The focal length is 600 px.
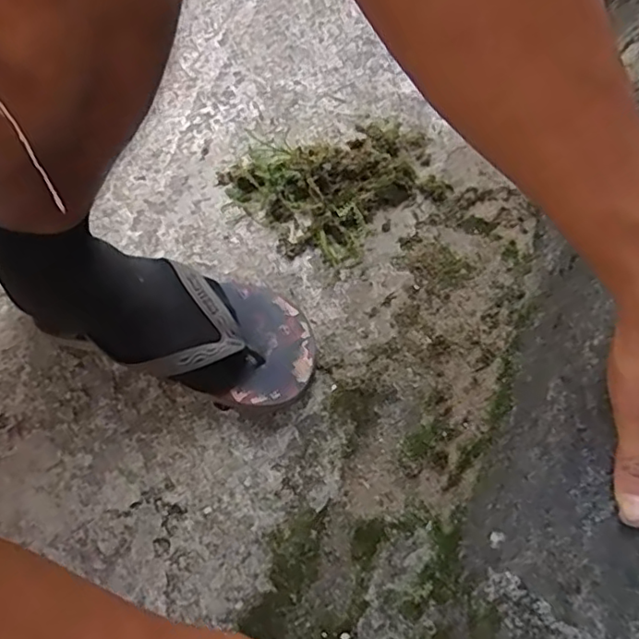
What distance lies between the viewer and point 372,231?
1.898 feet

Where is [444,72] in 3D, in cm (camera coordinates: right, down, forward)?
(4.9, -9.6, 23.2)

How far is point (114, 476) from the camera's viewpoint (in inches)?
18.77

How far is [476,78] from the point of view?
22.7cm

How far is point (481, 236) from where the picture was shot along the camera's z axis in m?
0.567

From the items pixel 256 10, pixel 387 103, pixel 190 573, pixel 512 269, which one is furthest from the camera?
pixel 256 10

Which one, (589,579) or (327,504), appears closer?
(589,579)

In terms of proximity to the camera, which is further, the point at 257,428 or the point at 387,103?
the point at 387,103

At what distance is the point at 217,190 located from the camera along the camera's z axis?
607 millimetres

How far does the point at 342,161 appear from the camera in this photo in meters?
0.588

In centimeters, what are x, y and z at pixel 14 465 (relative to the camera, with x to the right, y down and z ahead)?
(-24.8, 11.9, 48.4)

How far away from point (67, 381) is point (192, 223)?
190mm

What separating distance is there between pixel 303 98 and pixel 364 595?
0.505 m

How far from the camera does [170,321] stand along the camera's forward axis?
47.7 centimetres

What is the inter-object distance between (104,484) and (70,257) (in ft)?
0.598

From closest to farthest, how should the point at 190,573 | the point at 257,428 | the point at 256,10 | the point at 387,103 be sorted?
the point at 190,573 < the point at 257,428 < the point at 387,103 < the point at 256,10

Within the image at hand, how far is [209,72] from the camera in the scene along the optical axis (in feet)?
2.256

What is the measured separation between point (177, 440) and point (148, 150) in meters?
0.321

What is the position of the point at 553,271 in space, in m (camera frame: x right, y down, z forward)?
(0.195, -0.040, 0.498)

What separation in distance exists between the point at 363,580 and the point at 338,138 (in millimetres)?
430

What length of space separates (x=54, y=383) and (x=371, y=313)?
0.284m

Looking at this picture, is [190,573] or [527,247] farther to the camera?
[527,247]

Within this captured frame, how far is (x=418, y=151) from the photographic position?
0.619 metres
